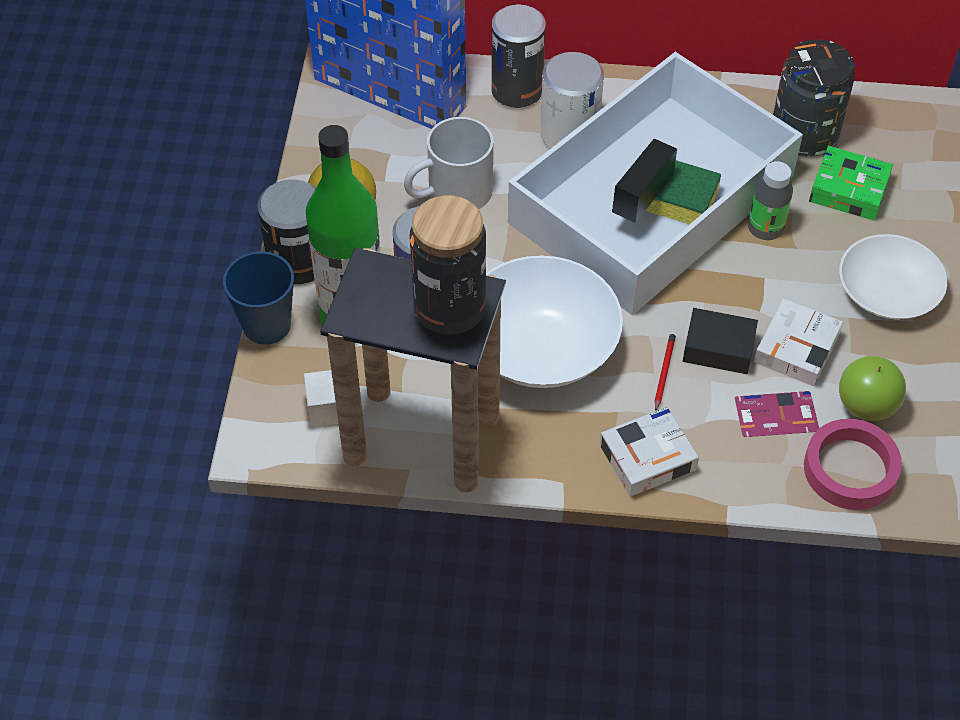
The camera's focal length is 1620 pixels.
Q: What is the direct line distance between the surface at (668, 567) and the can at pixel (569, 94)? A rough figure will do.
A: About 0.8 metres, straight-line.
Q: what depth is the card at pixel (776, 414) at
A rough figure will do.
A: Estimated at 1.8 metres.
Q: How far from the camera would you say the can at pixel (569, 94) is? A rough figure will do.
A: Around 1.9 metres.
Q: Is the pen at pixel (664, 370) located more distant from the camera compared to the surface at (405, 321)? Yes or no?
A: Yes.
